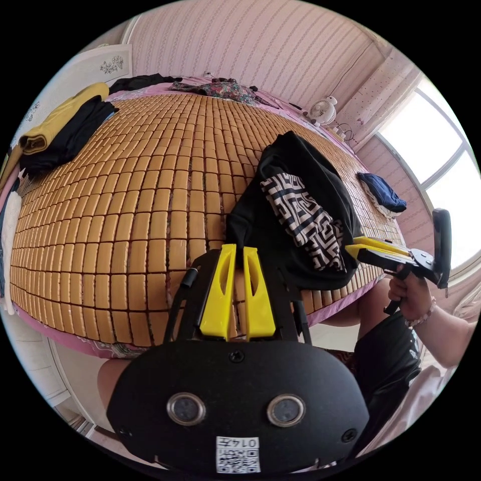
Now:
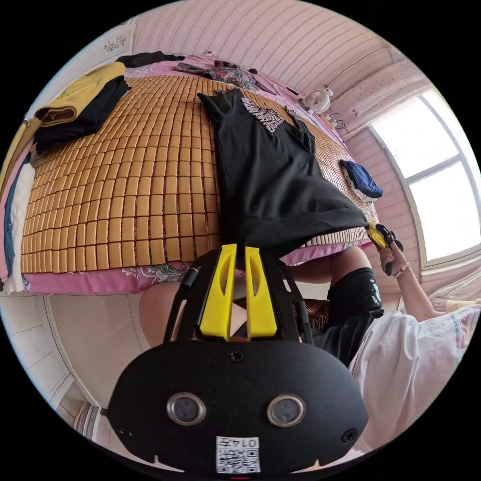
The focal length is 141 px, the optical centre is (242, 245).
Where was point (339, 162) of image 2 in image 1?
[357, 175]
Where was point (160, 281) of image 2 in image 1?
[118, 356]
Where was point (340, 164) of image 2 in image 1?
[358, 178]
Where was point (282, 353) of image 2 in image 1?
on the gripper
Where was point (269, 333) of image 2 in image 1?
on the gripper
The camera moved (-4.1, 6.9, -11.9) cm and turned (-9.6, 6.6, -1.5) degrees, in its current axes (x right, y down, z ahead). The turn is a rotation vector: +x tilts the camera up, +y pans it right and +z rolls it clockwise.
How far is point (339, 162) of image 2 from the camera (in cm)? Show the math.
Match in image 1: (357, 175)
Lens distortion: too large to triangulate
Estimated depth ~ 75.2 cm
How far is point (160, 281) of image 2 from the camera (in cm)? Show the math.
Match in image 1: (118, 356)
Lens distortion: too large to triangulate
Estimated depth ~ 23.6 cm
